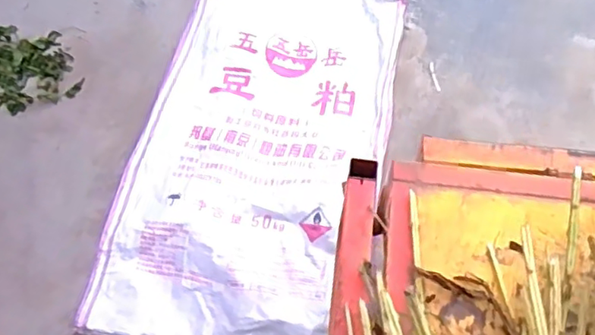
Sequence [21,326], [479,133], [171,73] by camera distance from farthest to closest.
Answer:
[171,73] → [479,133] → [21,326]

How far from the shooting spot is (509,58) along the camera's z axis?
1.513 meters

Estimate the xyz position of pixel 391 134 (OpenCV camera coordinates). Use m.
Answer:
(0.237, -0.082, 1.435)

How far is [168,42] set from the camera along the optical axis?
64.84 inches

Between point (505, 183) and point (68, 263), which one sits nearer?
point (505, 183)

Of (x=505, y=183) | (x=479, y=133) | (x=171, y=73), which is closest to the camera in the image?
(x=505, y=183)

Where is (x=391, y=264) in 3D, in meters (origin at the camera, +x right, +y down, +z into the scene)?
(0.122, 0.124, 0.748)

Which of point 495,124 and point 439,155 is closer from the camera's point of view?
point 439,155

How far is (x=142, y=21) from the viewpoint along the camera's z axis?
65.74 inches

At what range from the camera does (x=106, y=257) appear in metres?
1.359

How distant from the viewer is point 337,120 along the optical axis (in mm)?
1472

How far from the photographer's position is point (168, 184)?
4.619 ft

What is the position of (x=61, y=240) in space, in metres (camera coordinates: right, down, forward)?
(-0.545, 0.166, 1.376)

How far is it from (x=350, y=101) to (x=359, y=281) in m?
0.804

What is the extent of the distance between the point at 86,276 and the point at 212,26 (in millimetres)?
733

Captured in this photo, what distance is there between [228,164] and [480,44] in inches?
29.73

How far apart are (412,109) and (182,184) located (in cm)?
60.6

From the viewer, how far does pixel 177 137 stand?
1468mm

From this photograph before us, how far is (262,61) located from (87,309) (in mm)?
736

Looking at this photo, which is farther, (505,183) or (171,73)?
(171,73)

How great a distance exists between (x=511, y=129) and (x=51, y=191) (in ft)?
3.766

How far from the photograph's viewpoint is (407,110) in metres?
1.470

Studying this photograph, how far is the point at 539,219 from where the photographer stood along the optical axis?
29.83 inches
